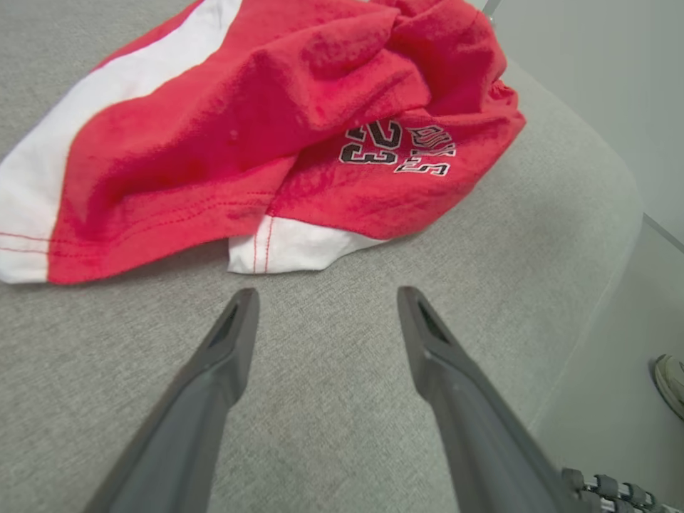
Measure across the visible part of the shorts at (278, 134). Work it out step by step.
Physical size ~ 23.4 cm
Edges: (14, 148), (525, 121)
Apparent size = sqrt((525 - 14)**2 + (148 - 121)**2) = 512 px
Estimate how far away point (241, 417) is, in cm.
13.1
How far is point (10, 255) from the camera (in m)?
0.12
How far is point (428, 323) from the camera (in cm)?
9.0
